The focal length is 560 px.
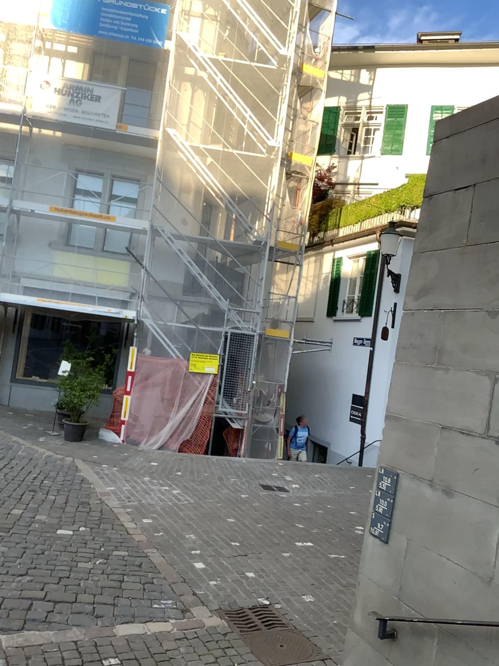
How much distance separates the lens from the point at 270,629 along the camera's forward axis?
4.45 m

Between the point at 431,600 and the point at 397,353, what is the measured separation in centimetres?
117

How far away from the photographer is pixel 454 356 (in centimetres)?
260

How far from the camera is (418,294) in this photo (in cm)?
290

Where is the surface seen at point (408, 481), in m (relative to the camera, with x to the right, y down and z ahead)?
(0.78, 0.76, 2.72)

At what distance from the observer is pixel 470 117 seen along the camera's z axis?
110 inches

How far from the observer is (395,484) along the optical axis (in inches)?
110

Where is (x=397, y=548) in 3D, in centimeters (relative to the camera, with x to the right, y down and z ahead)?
(73, 109, 271)

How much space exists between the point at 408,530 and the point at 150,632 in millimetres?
2470

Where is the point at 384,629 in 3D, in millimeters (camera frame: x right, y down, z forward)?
(665, 1482, 2715)

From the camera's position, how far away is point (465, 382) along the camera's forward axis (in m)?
2.52

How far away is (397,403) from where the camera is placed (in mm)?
2893

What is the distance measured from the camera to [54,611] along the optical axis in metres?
4.23

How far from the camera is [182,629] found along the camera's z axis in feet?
14.0
